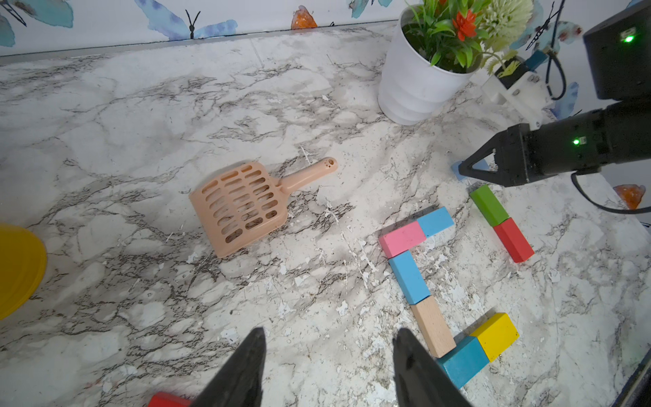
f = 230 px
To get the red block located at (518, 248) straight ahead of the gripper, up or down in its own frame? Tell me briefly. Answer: It's down in the gripper's frame.
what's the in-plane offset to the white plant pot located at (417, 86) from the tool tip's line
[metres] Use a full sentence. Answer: The alignment correction needed for the white plant pot located at (417, 86) in the gripper's frame is 0.125 metres right and 0.085 metres up.
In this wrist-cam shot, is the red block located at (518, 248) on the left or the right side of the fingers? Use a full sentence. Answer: To grasp the red block located at (518, 248), the jaws have to slide right.
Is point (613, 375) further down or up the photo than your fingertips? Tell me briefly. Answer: In the photo, point (613, 375) appears further down.
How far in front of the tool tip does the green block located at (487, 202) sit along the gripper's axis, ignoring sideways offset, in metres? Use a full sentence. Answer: Measured along the approach axis, the fingertips are short of the green block located at (487, 202) by 0.267 metres.
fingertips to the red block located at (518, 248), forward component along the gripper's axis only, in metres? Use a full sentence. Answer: The axial distance from the jaws to the red block located at (518, 248) is 0.222 metres.
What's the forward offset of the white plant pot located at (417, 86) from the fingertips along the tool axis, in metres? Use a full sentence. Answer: Projected onto the approach axis, the distance from the fingertips to the white plant pot located at (417, 86) comes to 0.295 metres.
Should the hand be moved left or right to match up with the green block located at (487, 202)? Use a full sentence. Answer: Relative to the end effector, the green block located at (487, 202) falls on the right.
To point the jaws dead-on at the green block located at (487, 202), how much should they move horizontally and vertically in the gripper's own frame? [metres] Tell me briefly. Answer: You'd move 0.254 metres right and 0.071 metres down.
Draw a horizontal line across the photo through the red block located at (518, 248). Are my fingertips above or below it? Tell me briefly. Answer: The fingertips appear below the red block located at (518, 248) in the photo.
